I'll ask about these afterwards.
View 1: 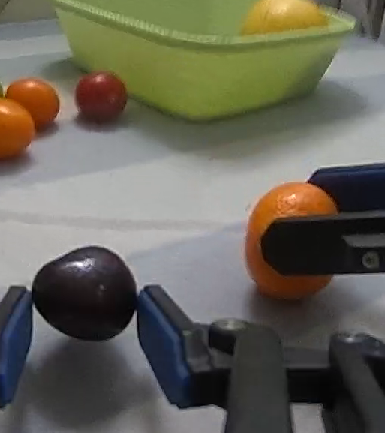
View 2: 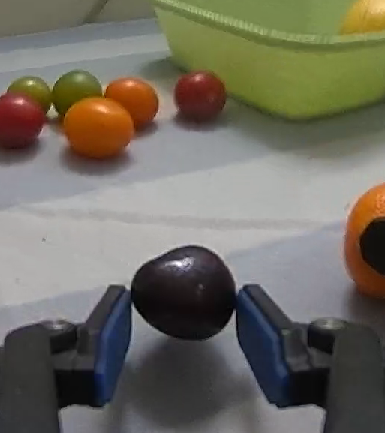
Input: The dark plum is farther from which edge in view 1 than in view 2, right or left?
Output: right
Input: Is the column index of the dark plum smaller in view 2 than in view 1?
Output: no
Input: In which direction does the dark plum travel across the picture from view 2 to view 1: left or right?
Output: left
